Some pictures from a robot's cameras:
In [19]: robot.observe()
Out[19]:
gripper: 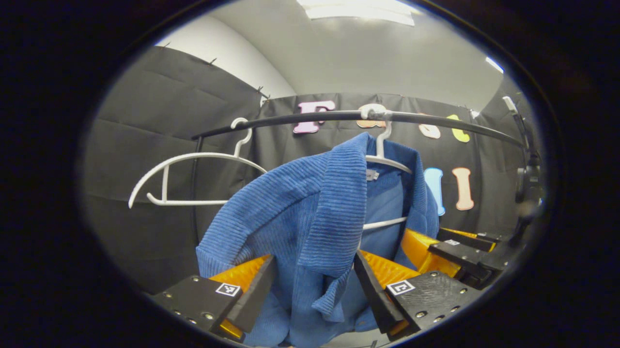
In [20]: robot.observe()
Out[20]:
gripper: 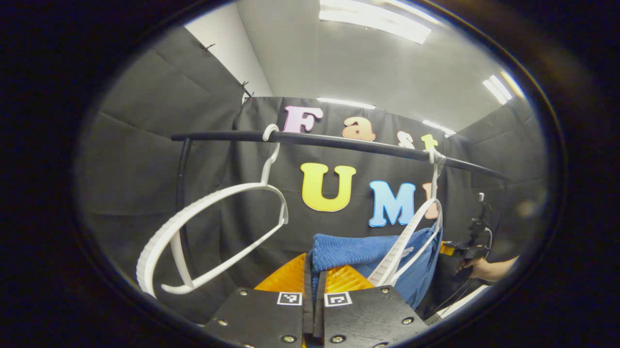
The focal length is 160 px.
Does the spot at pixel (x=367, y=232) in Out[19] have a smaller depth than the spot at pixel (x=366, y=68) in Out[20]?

yes

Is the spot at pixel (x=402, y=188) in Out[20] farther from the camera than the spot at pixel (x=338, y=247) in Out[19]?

yes

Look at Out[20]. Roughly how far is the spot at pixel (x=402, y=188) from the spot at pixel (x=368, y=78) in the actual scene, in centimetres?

189 cm

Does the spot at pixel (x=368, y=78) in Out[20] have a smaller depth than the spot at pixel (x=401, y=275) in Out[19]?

no

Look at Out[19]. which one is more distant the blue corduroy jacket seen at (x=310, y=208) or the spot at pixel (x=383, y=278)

the blue corduroy jacket seen at (x=310, y=208)

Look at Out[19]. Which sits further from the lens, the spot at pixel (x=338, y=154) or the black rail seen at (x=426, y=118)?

the black rail seen at (x=426, y=118)

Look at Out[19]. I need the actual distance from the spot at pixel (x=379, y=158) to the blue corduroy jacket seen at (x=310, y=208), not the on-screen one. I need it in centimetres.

13 cm

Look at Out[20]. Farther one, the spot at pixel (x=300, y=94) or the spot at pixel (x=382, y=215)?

the spot at pixel (x=300, y=94)

